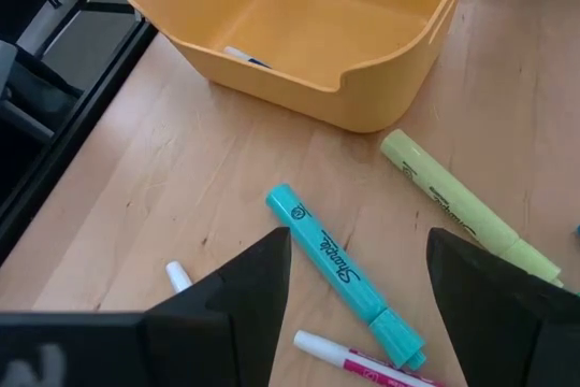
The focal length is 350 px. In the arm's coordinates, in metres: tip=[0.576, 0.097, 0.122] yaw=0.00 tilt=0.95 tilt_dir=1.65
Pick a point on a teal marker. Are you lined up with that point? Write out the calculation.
Teal marker: pixel (346, 273)
Going straight down, the gripper lands at: (363, 318)
Gap right in the image ≈ -0.008 m
Gap up in the image ≈ 0.022 m
Image right, in the arm's axes = (cos(yaw), sin(yaw)) = (cos(0.00), sin(0.00)) = (1.000, 0.000)
Image up, in the arm's axes = (-sin(yaw), cos(yaw)) = (0.000, 1.000)
Move = gap right × image right + gap up × image up = -0.008 × (1.000, 0.000) + 0.022 × (0.000, 1.000) = (-0.008, 0.022) m
New position = tip + move = (0.576, 0.097) + (-0.008, 0.022) = (0.568, 0.119) m
Length of the move = √((-0.008)² + 0.022²) = 0.023 m
Lined up (within 0.02 m)? 0.023 ≥ 0.02, so no
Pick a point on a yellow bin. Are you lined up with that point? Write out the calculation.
Yellow bin: pixel (304, 54)
Going straight down, the gripper lands at: (363, 318)
Gap right in the image ≈ -0.035 m
Gap up in the image ≈ 0.202 m
Image right, in the arm's axes = (cos(yaw), sin(yaw)) = (cos(0.00), sin(0.00)) = (1.000, 0.000)
Image up, in the arm's axes = (-sin(yaw), cos(yaw)) = (0.000, 1.000)
Move = gap right × image right + gap up × image up = -0.035 × (1.000, 0.000) + 0.202 × (0.000, 1.000) = (-0.035, 0.202) m
New position = tip + move = (0.576, 0.097) + (-0.035, 0.202) = (0.541, 0.299) m
Length of the move = √((-0.035)² + 0.202²) = 0.205 m
Lined up (within 0.02 m)? 0.205 ≥ 0.02, so no
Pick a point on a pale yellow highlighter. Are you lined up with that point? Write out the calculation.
Pale yellow highlighter: pixel (469, 210)
Going straight down, the gripper lands at: (363, 318)
Gap right in the image ≈ 0.061 m
Gap up in the image ≈ 0.053 m
Image right, in the arm's axes = (cos(yaw), sin(yaw)) = (cos(0.00), sin(0.00)) = (1.000, 0.000)
Image up, in the arm's axes = (-sin(yaw), cos(yaw)) = (0.000, 1.000)
Move = gap right × image right + gap up × image up = 0.061 × (1.000, 0.000) + 0.053 × (0.000, 1.000) = (0.061, 0.053) m
New position = tip + move = (0.576, 0.097) + (0.061, 0.053) = (0.637, 0.150) m
Length of the move = √(0.061² + 0.053²) = 0.081 m
Lined up (within 0.02 m)? 0.081 ≥ 0.02, so no
